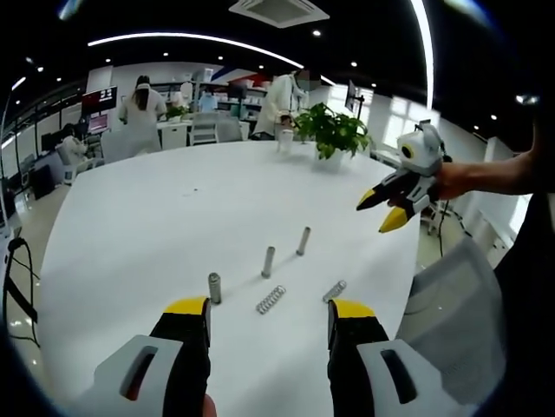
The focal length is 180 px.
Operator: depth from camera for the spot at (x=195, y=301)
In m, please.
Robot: Roughly 0.089 m.
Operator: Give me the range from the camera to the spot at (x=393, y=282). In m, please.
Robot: Estimated at 0.293 m.
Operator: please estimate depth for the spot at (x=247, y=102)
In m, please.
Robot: Roughly 4.666 m from the viewpoint.
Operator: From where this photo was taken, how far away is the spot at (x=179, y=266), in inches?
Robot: 10.5 in or so.
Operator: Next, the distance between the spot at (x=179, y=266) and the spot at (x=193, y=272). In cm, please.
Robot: Somewhere around 2.8 cm.
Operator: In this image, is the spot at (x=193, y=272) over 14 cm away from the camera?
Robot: yep
